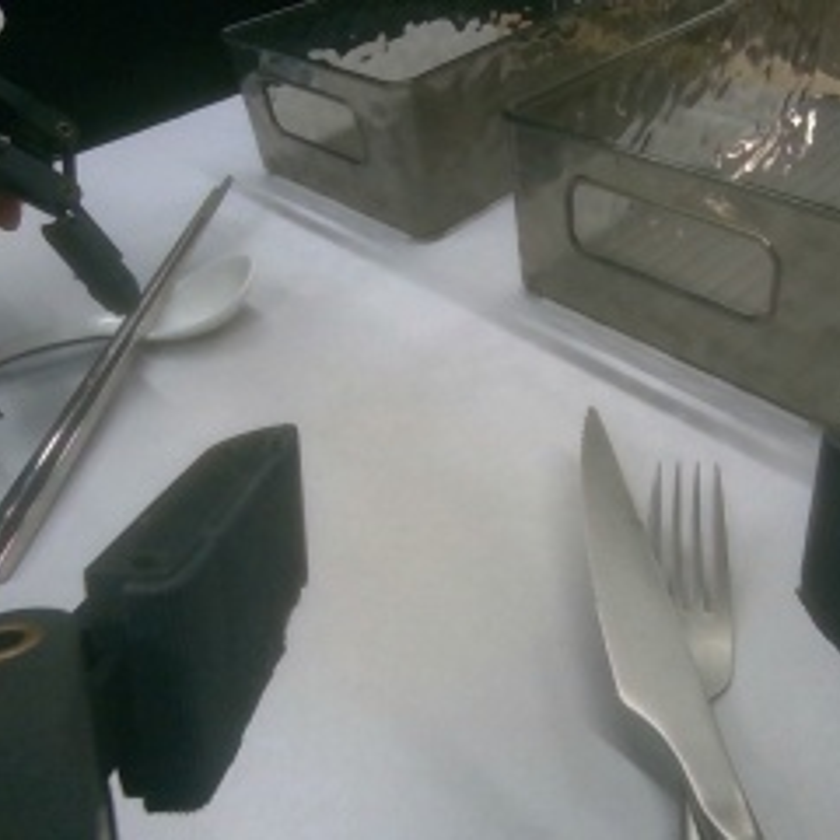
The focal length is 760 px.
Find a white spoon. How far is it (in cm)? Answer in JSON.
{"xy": [204, 299], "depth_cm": 33.4}
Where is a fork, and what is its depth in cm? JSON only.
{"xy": [694, 568], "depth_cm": 21.5}
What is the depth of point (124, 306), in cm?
29.0
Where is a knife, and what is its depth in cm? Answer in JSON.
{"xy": [659, 687], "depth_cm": 17.6}
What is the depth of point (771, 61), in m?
0.395
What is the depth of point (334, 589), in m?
0.223
